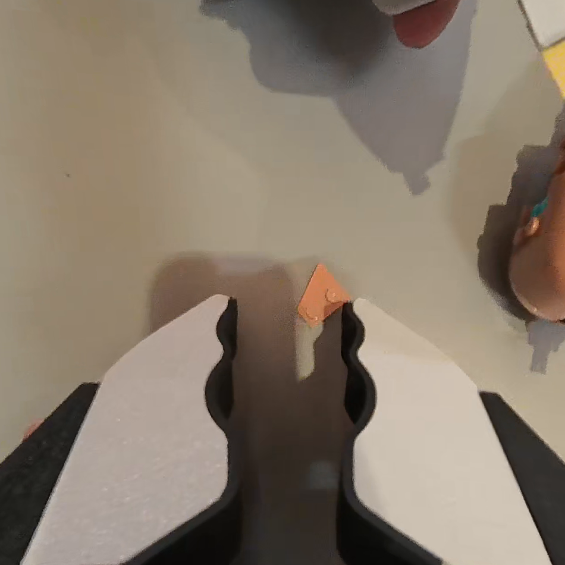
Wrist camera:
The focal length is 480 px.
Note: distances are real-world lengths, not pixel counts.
Operator: Next, the distance between pixel (294, 400) and pixel (311, 295). Use a full sentence.
Robot: The direct distance between pixel (294, 400) and pixel (311, 295) works out to 1.4 inches.
Operator: Next, the distance between pixel (237, 427) and pixel (184, 394). Use a full sentence.
Robot: The direct distance between pixel (237, 427) and pixel (184, 394) works out to 2.5 inches.
Operator: Next, the distance between pixel (35, 34) and pixel (316, 540). Use a full sentence.
Robot: The direct distance between pixel (35, 34) and pixel (316, 540) works out to 7.9 inches.
